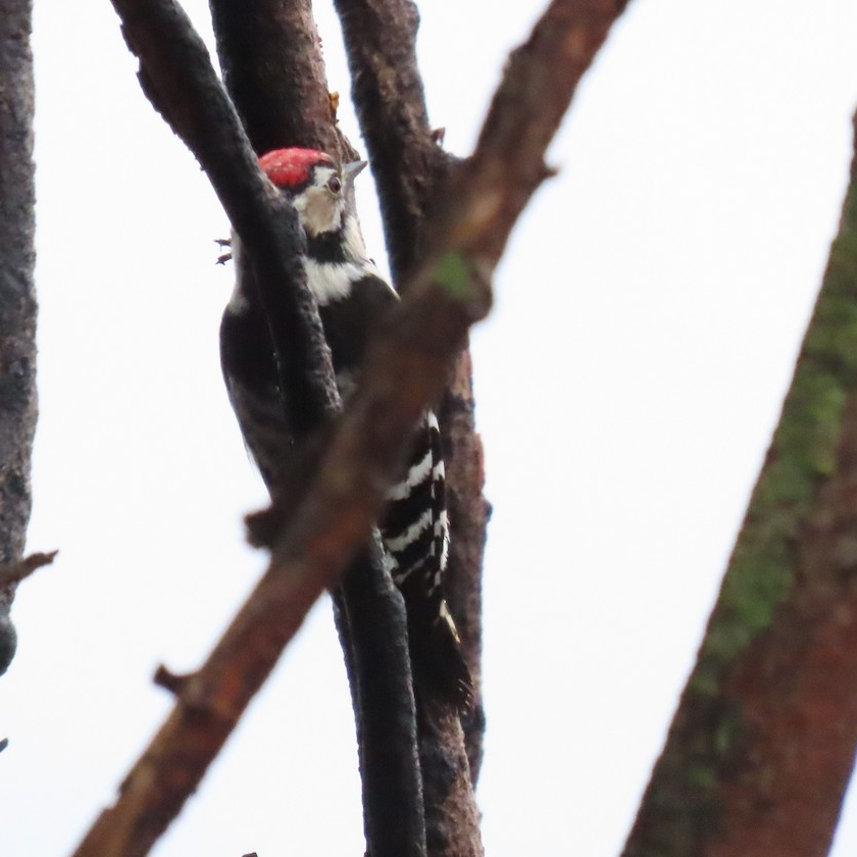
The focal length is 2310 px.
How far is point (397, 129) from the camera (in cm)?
52.0
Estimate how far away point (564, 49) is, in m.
0.264
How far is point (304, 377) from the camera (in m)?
0.381
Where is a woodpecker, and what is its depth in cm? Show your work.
Position in the image: (347, 339)
Endpoints: (269, 153), (455, 702)
Size in the image = √((455 - 269)² + (702 - 153)²) = 580 px
Actual size ≈ 14.5 cm
Distance from the camera = focal length · actual size / size in the image = 2310 · 14.5 / 580 = 57.8 cm
